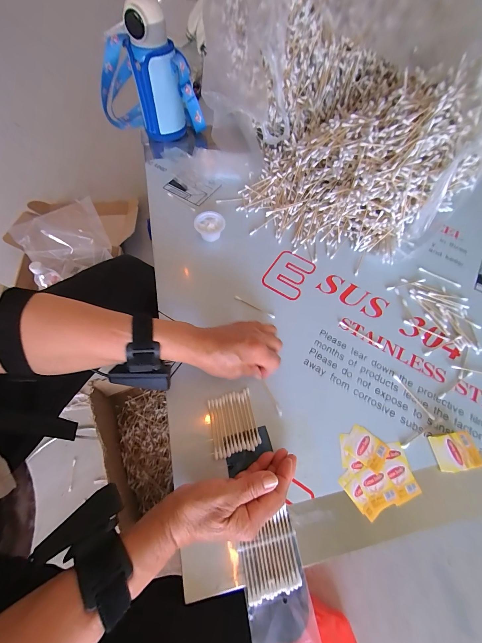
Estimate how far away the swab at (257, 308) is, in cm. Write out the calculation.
Endpoints: (234, 296), (275, 318)
True size ≈ 7.4 cm
Size in pixels = √((275 − 234)² + (318 − 296)²) = 47 px
Focal length ≈ 260 px
Distance = focal length × true size / size in pixels = 260 × 7.4 / 47 = 40.9 cm
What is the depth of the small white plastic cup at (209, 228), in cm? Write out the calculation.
Endpoints: (193, 225), (225, 225)
True size ≈ 5.8 cm
Size in pixels = 225 − 193 = 32 px
Distance = focal length × true size / size in pixels = 260 × 5.8 / 32 = 47.1 cm
